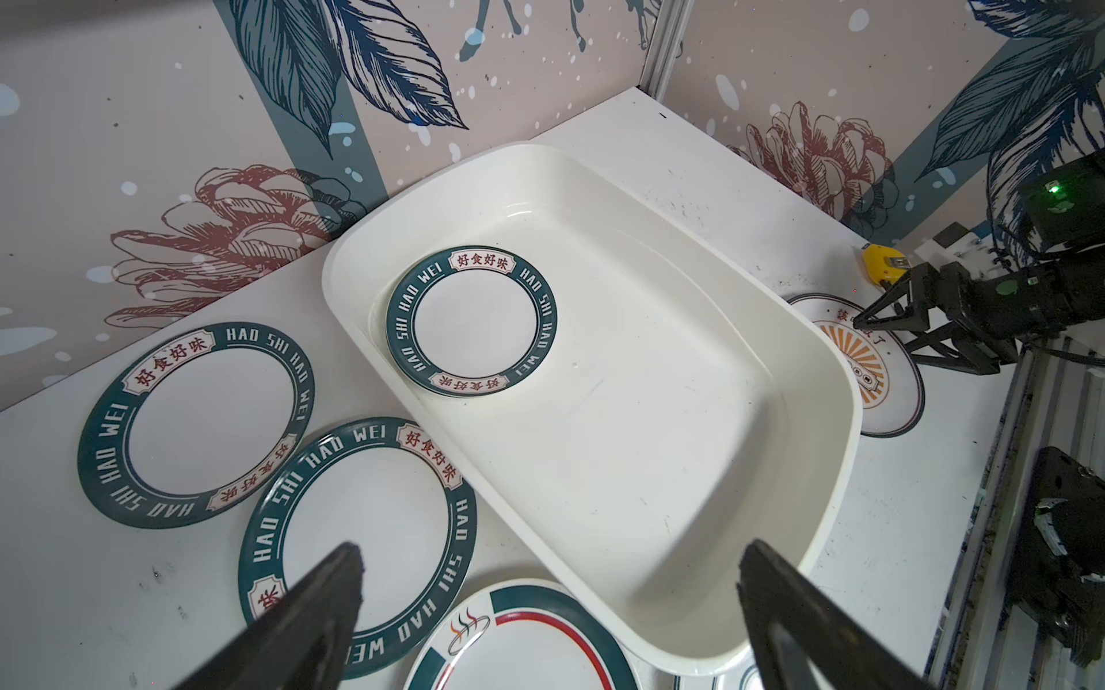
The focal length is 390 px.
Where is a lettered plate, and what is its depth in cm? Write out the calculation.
Position in the image: (370, 487)
Opposite edges: (271, 487), (456, 594)
Size in pixels = √((456 - 271)² + (594 - 487)²) = 214 px
Actual size ≈ 17.7 cm
Depth = focal length · actual size / size in pixels = 390 · 17.7 / 214 = 32.3 cm
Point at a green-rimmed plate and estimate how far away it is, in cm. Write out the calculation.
Position in the image: (473, 305)
Opposite edges: (387, 321), (556, 321)
Size in pixels = 556 - 387 = 169 px
Actual size ≈ 17.9 cm
Depth = focal length · actual size / size in pixels = 390 · 17.9 / 169 = 41.3 cm
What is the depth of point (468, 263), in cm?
45.9
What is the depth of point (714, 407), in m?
0.424
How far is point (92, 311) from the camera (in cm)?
36.5
